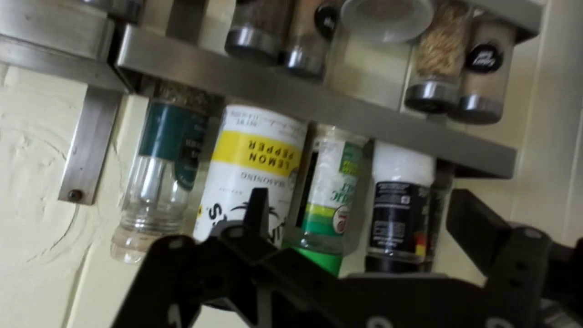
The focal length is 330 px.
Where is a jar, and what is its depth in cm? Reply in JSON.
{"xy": [260, 24], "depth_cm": 23.0}
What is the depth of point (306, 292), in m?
0.080
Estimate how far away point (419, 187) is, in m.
0.253
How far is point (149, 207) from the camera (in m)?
0.239
